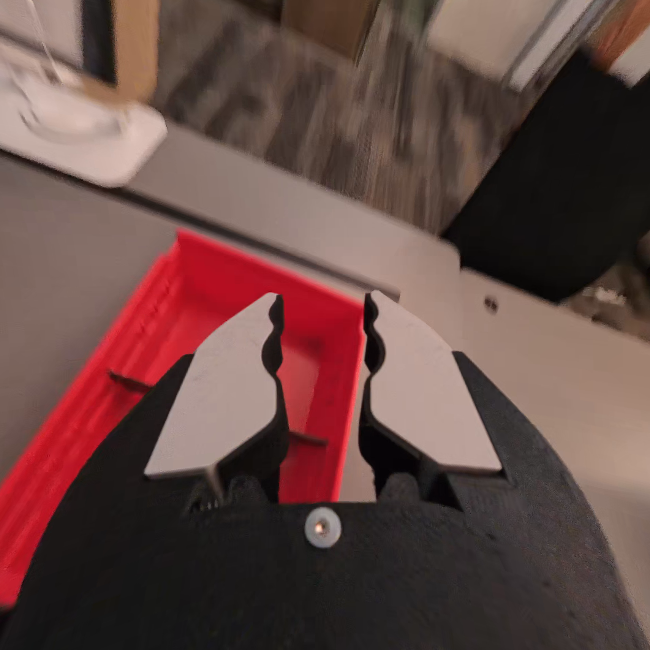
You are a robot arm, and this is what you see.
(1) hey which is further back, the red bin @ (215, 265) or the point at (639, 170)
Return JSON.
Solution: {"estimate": "point at (639, 170)"}
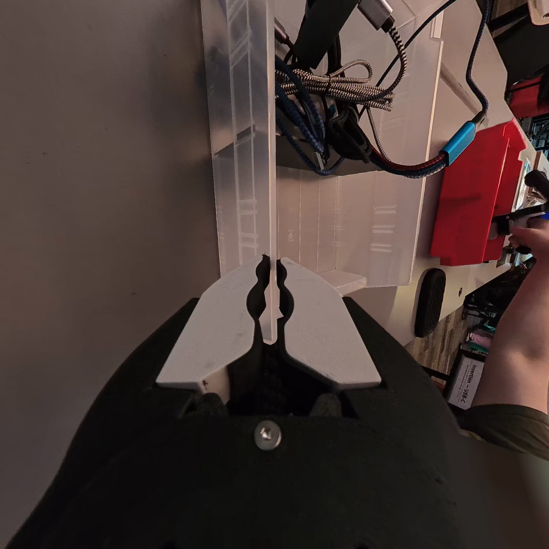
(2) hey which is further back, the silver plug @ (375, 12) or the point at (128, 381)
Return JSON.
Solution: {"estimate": "silver plug @ (375, 12)"}
